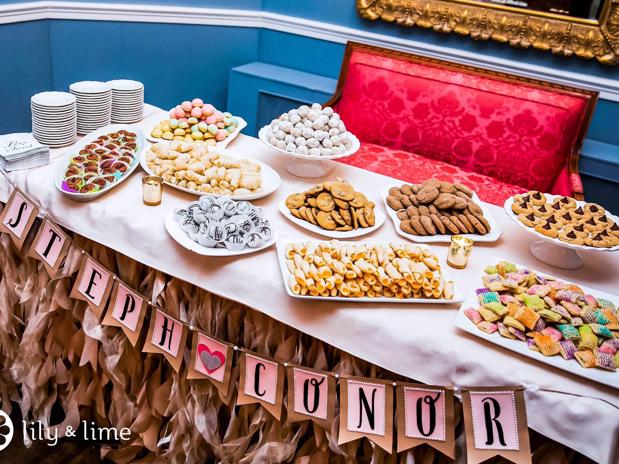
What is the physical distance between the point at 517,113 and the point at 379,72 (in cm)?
75

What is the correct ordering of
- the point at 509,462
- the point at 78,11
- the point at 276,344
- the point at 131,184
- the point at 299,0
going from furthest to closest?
the point at 299,0
the point at 78,11
the point at 131,184
the point at 276,344
the point at 509,462

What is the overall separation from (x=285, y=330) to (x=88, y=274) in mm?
598

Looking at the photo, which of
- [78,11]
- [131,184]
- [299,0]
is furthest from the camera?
[299,0]

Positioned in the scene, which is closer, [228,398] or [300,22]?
[228,398]

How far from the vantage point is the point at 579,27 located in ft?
8.74

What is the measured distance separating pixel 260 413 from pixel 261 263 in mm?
389

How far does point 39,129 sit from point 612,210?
2.73 meters

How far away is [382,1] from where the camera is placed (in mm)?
3048

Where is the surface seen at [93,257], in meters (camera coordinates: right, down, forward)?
(-0.62, 0.07, 1.41)

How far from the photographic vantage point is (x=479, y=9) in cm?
283

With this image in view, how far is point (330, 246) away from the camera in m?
1.18

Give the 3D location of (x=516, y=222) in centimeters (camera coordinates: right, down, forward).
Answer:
(56, -3, 133)

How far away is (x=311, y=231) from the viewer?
1.34m

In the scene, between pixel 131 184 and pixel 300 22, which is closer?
pixel 131 184

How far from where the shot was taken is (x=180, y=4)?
308cm

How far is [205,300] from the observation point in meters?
1.26

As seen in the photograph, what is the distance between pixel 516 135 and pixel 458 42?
2.77ft

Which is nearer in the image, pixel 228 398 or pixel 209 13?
pixel 228 398

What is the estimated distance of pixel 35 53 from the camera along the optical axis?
266 cm

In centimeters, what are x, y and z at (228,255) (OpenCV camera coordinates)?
(-20, 6, 120)

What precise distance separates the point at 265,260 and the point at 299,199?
26cm

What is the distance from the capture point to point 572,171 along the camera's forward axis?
91.8 inches
